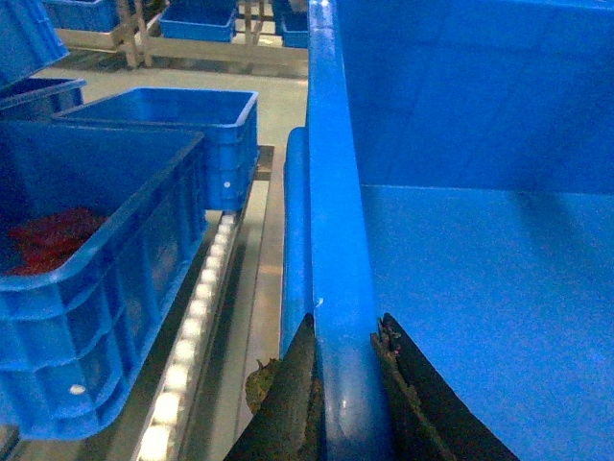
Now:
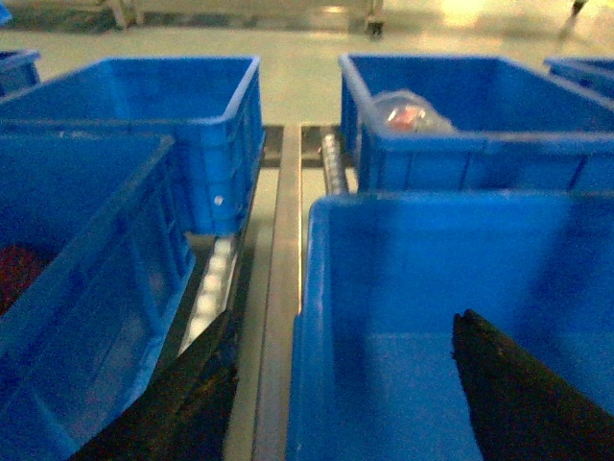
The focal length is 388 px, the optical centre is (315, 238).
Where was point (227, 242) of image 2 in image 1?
[231, 217]
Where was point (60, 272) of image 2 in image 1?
[155, 183]
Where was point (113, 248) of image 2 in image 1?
[172, 186]
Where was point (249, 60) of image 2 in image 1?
[250, 93]
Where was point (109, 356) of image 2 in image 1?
[164, 252]
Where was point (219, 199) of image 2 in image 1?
[227, 183]
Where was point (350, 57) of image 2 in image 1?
hidden
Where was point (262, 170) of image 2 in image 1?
[255, 181]
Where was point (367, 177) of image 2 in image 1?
hidden
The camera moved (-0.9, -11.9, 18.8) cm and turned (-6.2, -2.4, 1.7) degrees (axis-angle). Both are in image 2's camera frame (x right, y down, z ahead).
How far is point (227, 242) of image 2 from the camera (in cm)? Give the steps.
Same point in image 1: (231, 217)
Lens distortion: small
With the camera's turn undone = (231, 217) rotated by (6.2, 2.4, -1.7) degrees = (246, 177)
Shift in y = 177 - 242 = -65 px
Pixels from centre = 177 - 238 = -61 px
Depth = (focal length * move down - pixels from centre * move ahead) / shift = (388 * (-11.9) - (-61) * 18.8) / (-65) = (-4617.2 - (-1146.8)) / (-65) = -3470.4 / (-65) = 53.4 cm
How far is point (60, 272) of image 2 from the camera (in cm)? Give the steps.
Same point in image 1: (155, 183)
Lens distortion: small
With the camera's turn undone = (155, 183) rotated by (6.2, 2.4, -1.7) degrees = (168, 145)
Shift in y = 145 - 272 = -127 px
Pixels from centre = 145 - 238 = -93 px
Depth = (focal length * move down - pixels from centre * move ahead) / shift = (388 * (-11.9) - (-93) * 18.8) / (-127) = (-4617.2 - (-1748.4)) / (-127) = -2868.8 / (-127) = 22.6 cm
